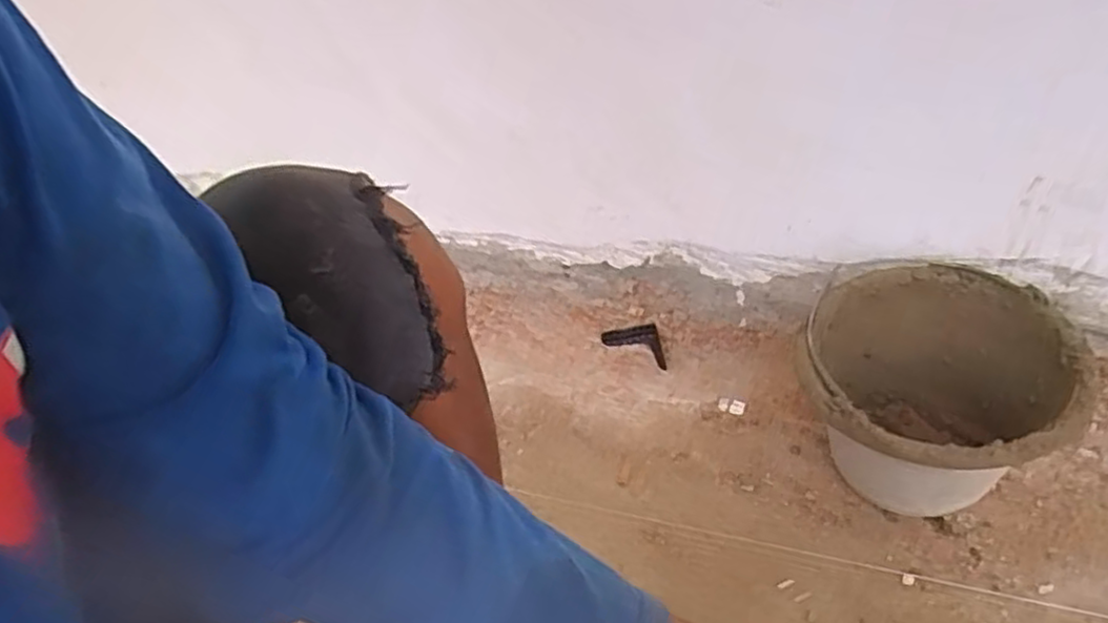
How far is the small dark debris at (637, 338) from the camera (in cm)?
97.1
